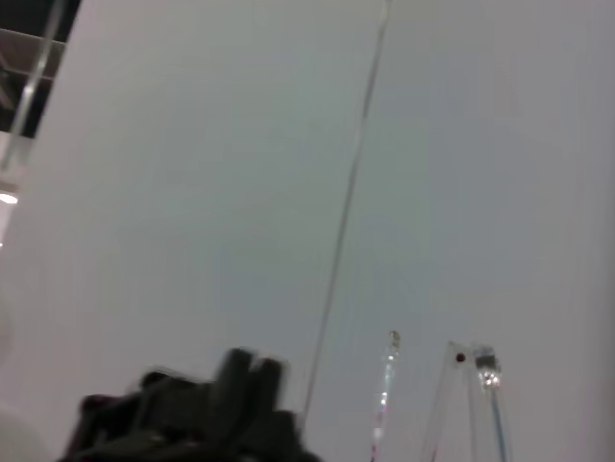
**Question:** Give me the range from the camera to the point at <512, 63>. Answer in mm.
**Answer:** It's roughly 930 mm from the lens.

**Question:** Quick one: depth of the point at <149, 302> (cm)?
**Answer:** I'd estimate 79.7 cm.

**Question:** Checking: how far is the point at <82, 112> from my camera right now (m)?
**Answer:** Its depth is about 0.837 m.

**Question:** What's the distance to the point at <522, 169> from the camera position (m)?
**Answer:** It's 0.892 m away.

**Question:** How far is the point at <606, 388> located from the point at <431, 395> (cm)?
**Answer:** Estimated: 21.6 cm.

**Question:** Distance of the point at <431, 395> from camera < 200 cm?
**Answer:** yep

